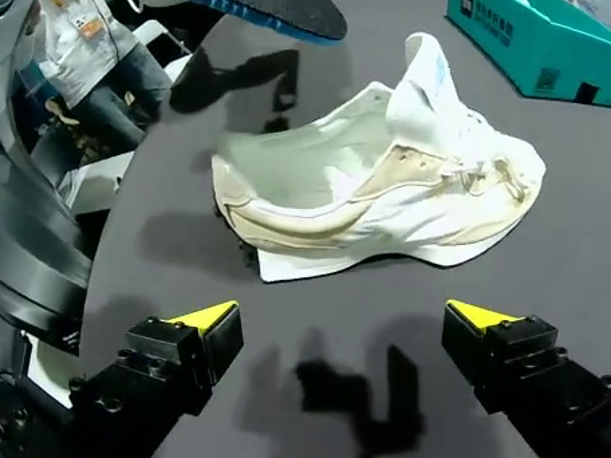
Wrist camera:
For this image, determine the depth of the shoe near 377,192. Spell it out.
sixteen centimetres
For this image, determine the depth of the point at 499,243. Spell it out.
twenty-two centimetres
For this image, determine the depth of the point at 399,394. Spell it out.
eighteen centimetres
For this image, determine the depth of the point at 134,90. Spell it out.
ninety centimetres
